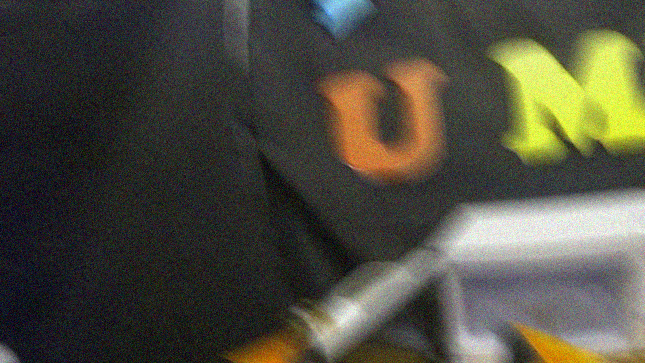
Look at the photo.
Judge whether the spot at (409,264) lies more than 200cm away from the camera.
no

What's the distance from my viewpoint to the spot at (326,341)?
29.7cm

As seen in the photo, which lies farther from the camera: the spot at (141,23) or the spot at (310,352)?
the spot at (141,23)

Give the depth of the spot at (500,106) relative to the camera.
72.7cm

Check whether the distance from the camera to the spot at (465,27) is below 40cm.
no

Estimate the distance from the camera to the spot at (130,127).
82.1cm

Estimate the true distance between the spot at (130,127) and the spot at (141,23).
32.5cm

